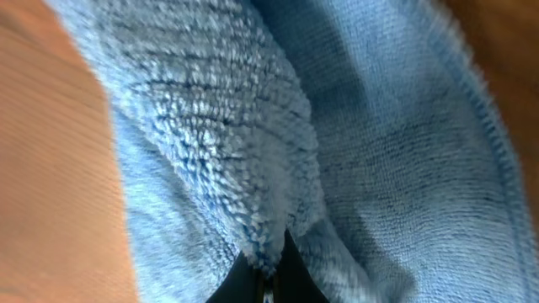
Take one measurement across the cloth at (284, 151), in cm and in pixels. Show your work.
Physical span ≈ 15.4 cm
Edges: (117, 151), (513, 151)
Apparent span = 513 − 117 = 396 px
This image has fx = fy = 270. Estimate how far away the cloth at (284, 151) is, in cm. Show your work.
Distance = focal length × physical span ÷ apparent span = 270 × 15.4 ÷ 396 = 10.5 cm
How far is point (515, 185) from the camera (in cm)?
9.6
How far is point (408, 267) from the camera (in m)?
0.112
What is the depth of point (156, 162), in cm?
11.5
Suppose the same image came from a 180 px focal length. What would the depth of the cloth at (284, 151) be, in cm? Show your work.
Distance = focal length × physical span ÷ apparent span = 180 × 15.4 ÷ 396 = 7.0 cm
